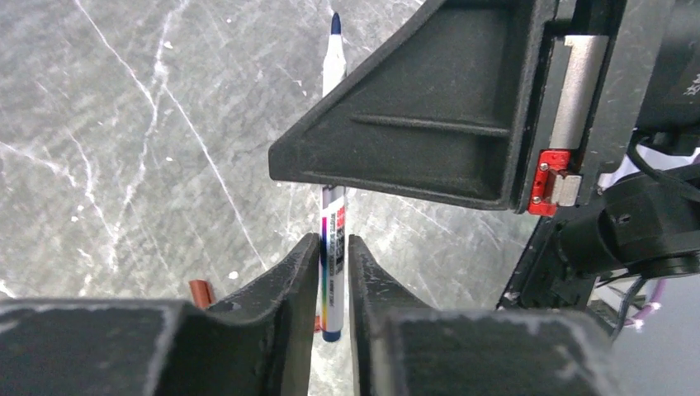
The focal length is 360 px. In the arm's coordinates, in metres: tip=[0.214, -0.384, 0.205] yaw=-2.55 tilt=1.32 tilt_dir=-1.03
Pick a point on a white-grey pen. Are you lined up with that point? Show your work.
White-grey pen: at (334, 248)
Spot straight below the gripper: (334, 241)
Error right in the image ≈ -0.002 m
Error up in the image ≈ -0.006 m
Image right, in the arm's axes = (cos(yaw), sin(yaw)) = (cos(-2.55), sin(-2.55)) = (-0.830, -0.558)
Image up, in the arm's axes = (-sin(yaw), cos(yaw)) = (0.558, -0.830)
Move = error right * image right + error up * image up = -0.002 * (-0.830, -0.558) + (-0.006) * (0.558, -0.830) = (-0.002, 0.006) m
Target = tip + move = (0.214, -0.384) + (-0.002, 0.006) = (0.212, -0.378) m
Distance to move = sqrt((-0.002)^2 + 0.006^2) = 0.006 m
Lined up (within 0.02 m)? 0.006 < 0.02, so yes
